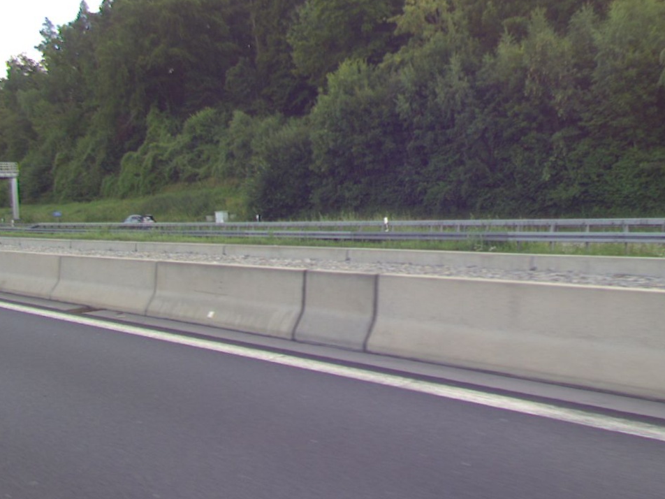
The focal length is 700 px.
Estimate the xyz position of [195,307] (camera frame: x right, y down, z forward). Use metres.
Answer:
(-1.94, 0.79, 10.22)

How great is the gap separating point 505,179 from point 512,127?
11.5 feet

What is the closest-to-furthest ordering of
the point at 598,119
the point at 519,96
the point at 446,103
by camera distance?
the point at 598,119, the point at 519,96, the point at 446,103

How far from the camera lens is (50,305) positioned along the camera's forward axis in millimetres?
13260

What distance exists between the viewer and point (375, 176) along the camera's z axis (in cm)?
5216

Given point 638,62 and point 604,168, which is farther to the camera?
point 604,168

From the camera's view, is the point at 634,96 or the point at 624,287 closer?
the point at 624,287

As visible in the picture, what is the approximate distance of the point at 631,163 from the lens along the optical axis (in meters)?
38.5

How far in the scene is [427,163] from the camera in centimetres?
4918

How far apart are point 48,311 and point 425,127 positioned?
37915 millimetres

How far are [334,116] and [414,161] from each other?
748cm

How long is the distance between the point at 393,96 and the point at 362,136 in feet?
15.8

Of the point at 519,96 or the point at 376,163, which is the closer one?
the point at 519,96

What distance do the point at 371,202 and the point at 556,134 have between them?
15915 mm

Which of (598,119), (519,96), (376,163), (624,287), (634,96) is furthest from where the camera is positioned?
(376,163)

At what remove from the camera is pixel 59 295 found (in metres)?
13.4

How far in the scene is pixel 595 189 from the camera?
130ft

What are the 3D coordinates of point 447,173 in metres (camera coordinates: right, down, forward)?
(7.84, -5.01, 46.75)

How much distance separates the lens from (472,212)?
4662 cm

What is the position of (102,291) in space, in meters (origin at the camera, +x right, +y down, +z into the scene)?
(-3.95, 0.69, 12.42)

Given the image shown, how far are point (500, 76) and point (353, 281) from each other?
3955 centimetres

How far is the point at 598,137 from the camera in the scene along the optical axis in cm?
3950

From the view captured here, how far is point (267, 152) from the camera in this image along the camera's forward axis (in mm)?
61574
